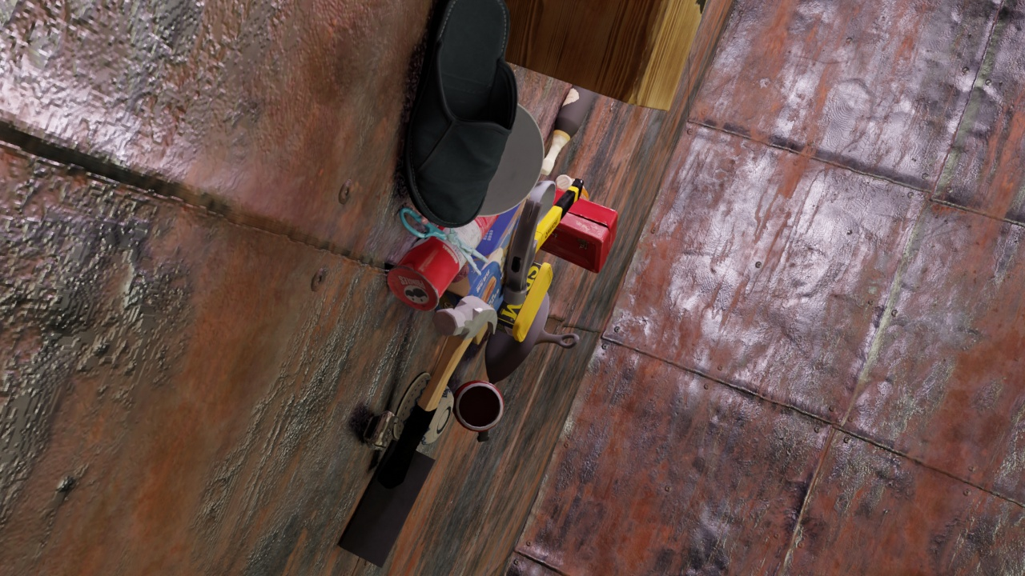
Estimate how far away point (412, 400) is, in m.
1.138
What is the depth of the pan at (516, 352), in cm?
130.2
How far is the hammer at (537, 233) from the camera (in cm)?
122.5
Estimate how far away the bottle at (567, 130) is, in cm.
131.5
